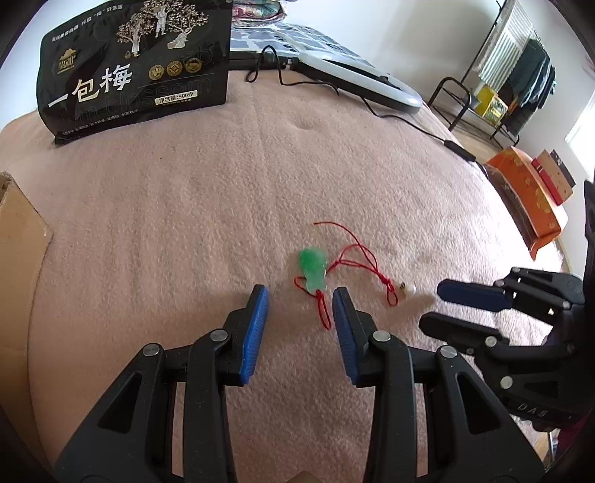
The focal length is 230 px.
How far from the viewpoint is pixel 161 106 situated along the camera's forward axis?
0.182 metres

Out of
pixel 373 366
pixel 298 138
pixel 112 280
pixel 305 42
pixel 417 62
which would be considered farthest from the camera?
pixel 417 62

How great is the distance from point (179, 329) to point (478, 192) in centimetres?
38.2

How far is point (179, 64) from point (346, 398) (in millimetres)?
303

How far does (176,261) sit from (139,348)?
0.186ft

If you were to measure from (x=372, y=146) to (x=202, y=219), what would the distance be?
0.198 m

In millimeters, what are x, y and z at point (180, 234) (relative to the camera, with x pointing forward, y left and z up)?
(130, 74, 0)

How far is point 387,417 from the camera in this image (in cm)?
4.3

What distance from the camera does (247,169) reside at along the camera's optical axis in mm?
171

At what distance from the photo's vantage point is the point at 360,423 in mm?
93

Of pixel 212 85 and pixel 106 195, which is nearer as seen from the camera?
pixel 106 195

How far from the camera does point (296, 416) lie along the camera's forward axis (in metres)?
0.091

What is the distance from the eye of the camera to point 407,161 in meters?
0.242

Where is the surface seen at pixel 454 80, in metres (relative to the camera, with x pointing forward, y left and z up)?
(1.105, -1.159, 1.143)

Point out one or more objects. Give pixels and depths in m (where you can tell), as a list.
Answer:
- orange box [527,196]
- black snack bag [137,71]: 0.142 m
- small pearl earring [408,291]: 0.141 m
- pink blanket [223,186]: 0.158 m
- green jade pendant [313,268]: 0.139 m
- red cord [362,260]

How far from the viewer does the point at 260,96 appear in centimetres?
24.6

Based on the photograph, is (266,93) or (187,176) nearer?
(187,176)

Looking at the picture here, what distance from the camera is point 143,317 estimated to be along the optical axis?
3.90 inches
